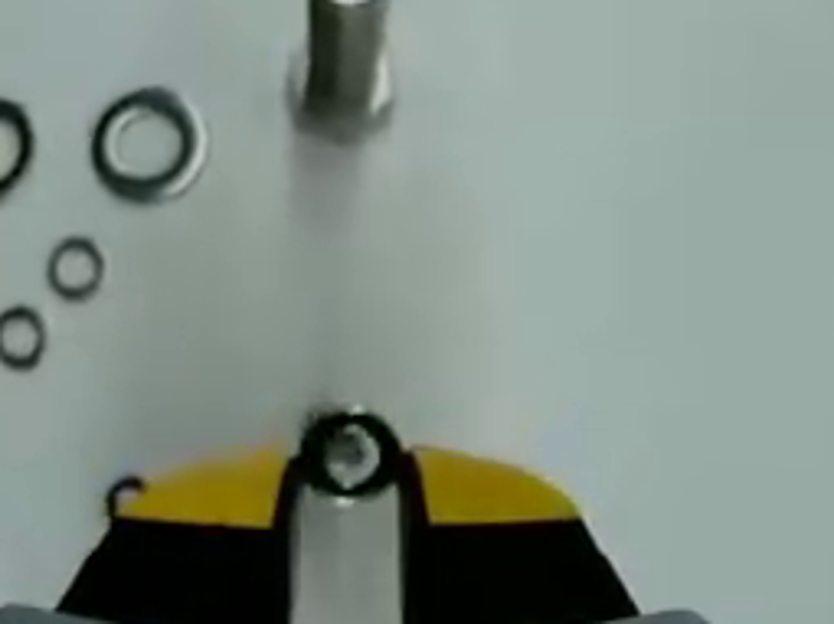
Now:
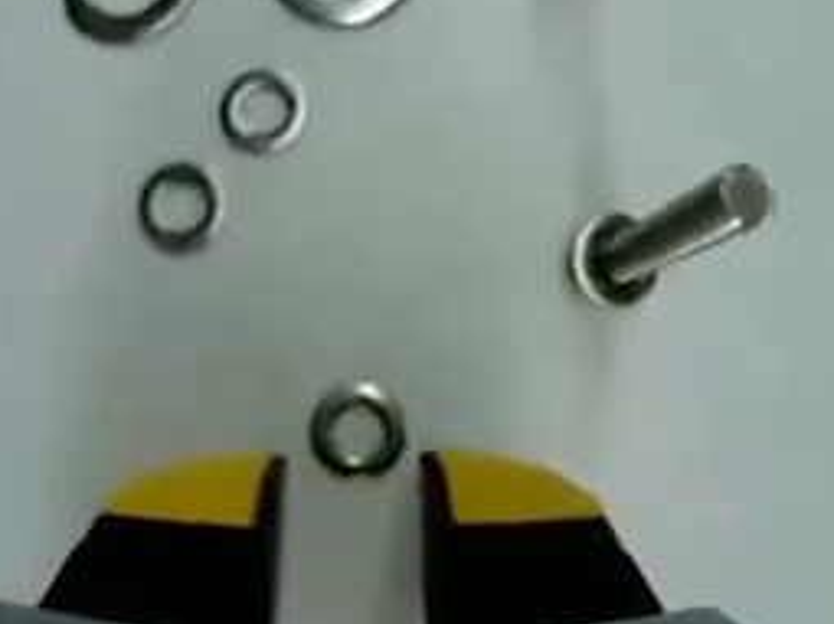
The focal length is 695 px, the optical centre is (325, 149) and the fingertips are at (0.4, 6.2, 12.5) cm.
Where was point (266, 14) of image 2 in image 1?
[90, 189]
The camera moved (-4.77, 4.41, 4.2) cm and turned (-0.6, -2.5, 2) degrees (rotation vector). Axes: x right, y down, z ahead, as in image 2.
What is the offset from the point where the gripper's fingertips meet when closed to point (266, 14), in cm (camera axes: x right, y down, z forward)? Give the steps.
In image 1: (90, 189)
Lens distortion: small
With the camera's turn undone = (90, 189) rotated by (0.6, 2.5, -2) degrees = (125, 189)
Disparity in y = 189 - 14 = 175 px
Pixels from centre = 189 - 149 = 40 px
Depth = (focal length × move down - pixels from centre × move ahead) / disparity = (695 × 4.41 - 40 × 4.2) / 175 = (3064.95 - 168) / 175 = 2896.95 / 175 = 16.6 cm
Right of the camera = (x - centre x) × depth / focal length = (266 - 325) × 16.6 / 695 = -1.4 cm
Down from the camera = (y - centre y) × depth / focal length = (14 - 149) × 16.6 / 695 = -3.2 cm
From the fingertips = (right, down, depth) - fingertips = (-1.4, -3.2, 16.6) - (0.4, 6.2, 12.5) = (-1.8, -9.4, 4.1) cm
Would the fingertips close on that exact spot? no
